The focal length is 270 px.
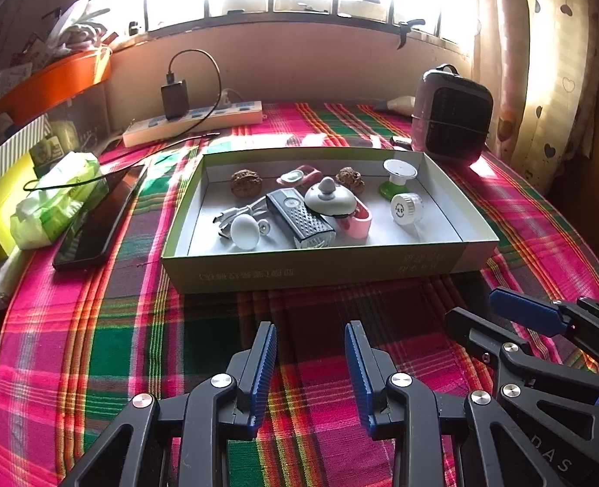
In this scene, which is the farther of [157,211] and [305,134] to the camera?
[305,134]

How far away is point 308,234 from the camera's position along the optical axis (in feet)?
0.583

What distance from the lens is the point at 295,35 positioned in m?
0.448

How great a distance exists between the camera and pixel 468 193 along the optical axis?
28.0 centimetres

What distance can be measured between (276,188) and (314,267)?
4.84 inches

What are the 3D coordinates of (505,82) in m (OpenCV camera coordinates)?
(0.401, -0.333, 0.340)

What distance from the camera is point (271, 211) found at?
0.217 meters

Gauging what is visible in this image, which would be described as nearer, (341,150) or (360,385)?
(360,385)

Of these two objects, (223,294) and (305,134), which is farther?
(305,134)

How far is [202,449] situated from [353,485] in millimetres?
93

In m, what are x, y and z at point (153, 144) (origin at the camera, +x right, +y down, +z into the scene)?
(-0.244, -0.169, 0.379)

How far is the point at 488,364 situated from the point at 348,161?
9.02 inches

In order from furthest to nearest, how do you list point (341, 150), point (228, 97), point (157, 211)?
point (228, 97)
point (341, 150)
point (157, 211)

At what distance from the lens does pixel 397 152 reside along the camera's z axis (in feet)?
0.865

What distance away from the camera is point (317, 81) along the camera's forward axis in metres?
0.525

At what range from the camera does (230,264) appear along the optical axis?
15.1 centimetres

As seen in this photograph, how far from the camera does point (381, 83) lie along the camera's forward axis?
54.0 centimetres

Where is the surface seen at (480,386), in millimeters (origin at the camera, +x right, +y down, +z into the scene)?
(112, 87, 120)

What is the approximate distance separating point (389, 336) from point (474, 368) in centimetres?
6.3

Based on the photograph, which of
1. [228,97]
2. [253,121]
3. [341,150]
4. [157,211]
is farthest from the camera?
[228,97]

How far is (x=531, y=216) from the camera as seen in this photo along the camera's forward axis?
0.851 ft

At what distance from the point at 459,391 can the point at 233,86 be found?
625mm

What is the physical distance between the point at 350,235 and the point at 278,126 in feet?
0.902
